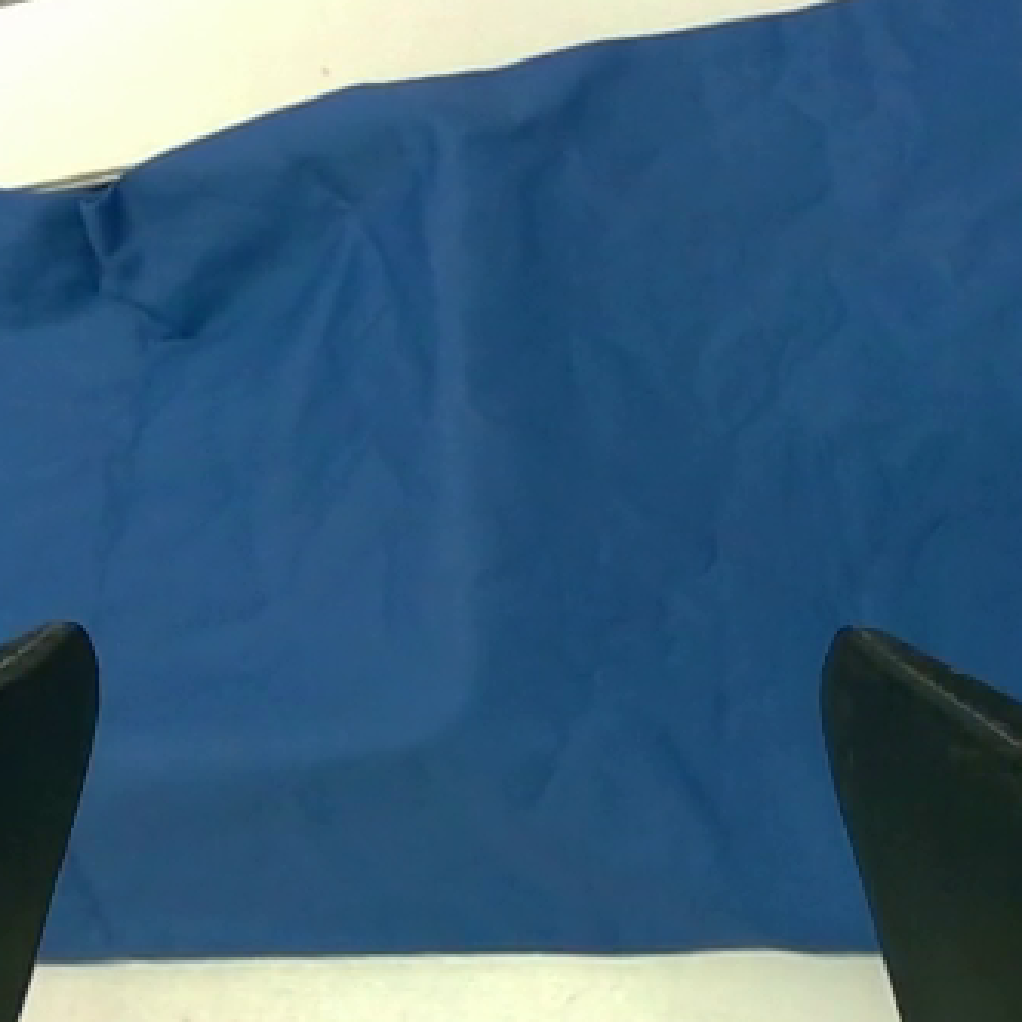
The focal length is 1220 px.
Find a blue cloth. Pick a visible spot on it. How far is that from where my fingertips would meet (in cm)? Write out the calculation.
Where the fingertips would meet: pixel (434, 632), depth ≈ 14.9 cm
Blue cloth: pixel (460, 438), depth ≈ 43.3 cm
Forward = object depth − fingertip depth = 43.3 − 14.9 = 28.4 cm
Right of the fingertips ≈ 0.4 cm
Down from the fingertips ≈ -3.3 cm
Total distance = √(forward² + right² + down²) = √(28.4² + 0.4² + (-3.3)²) = 28.6 cm
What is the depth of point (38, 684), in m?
0.130
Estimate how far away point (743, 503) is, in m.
0.442
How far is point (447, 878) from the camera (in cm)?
43.1
